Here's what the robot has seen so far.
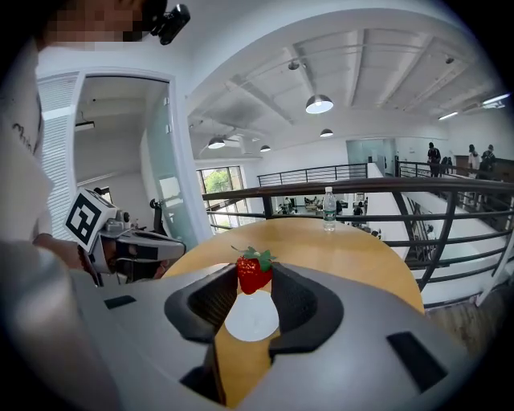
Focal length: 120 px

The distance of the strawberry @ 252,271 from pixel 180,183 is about 1.3 metres.
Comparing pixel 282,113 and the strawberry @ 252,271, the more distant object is pixel 282,113.
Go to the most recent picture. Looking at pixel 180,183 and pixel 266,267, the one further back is pixel 180,183.
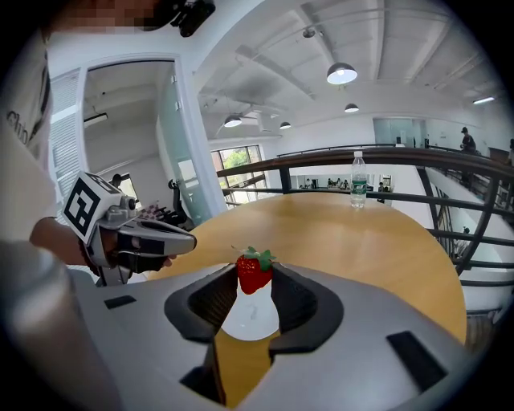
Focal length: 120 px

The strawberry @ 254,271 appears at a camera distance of 0.1 metres.
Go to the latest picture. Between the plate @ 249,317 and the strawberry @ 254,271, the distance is 0.2 metres.
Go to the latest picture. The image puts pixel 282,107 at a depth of 5.0 metres.
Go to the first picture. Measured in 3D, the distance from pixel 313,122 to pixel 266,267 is 7.3 metres.
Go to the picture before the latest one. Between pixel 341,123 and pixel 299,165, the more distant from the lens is pixel 299,165.
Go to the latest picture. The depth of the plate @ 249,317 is 0.2 metres.
